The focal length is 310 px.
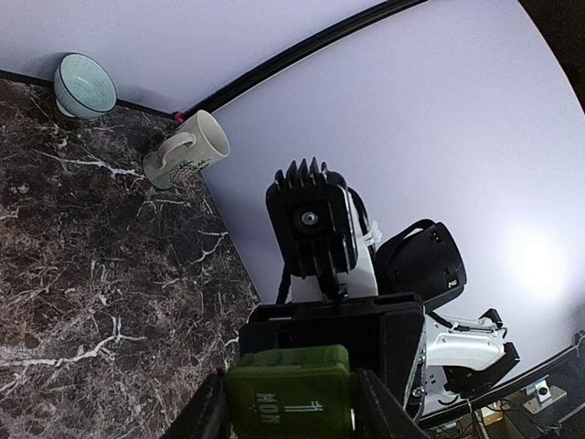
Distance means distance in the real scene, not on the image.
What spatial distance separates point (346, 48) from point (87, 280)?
0.711m

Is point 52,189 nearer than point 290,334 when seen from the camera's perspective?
No

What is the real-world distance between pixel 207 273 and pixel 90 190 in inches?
10.30

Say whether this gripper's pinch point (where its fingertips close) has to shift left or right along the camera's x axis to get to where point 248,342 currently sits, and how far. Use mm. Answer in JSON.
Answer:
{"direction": "left", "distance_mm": 21}

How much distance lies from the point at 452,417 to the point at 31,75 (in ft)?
3.832

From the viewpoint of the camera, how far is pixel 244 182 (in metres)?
0.767

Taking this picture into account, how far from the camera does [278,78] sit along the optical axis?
28.46 inches

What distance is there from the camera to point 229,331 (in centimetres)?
53.7

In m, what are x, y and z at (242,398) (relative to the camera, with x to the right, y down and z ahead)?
(-0.013, 0.055, 0.086)

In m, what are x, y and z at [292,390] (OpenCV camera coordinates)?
(0.002, 0.050, 0.083)

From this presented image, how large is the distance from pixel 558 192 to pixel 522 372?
1.559 feet

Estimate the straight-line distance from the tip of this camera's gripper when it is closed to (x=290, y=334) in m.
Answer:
0.066

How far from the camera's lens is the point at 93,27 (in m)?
0.335

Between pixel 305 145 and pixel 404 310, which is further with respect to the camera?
pixel 305 145

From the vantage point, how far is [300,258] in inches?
5.89

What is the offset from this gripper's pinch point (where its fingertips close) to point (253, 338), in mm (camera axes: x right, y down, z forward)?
(-18, 5, 57)

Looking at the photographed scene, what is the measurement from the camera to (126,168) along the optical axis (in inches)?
18.50

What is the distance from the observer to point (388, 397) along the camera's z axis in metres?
0.072

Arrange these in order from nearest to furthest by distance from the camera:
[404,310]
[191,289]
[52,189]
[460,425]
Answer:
[404,310], [52,189], [191,289], [460,425]

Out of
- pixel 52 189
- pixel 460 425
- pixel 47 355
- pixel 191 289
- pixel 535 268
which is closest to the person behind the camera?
pixel 47 355

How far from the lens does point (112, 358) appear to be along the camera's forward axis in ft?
0.988

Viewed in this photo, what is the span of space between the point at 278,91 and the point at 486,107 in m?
0.505

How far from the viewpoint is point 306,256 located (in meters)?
0.148

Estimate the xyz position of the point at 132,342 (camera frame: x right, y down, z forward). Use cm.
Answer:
(-18.9, 15.1, 34.0)

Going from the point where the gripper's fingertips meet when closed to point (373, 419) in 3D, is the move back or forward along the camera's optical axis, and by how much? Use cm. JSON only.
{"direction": "back", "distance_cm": 2.4}

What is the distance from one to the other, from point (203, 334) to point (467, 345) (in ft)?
1.260

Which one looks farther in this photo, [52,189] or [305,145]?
[305,145]
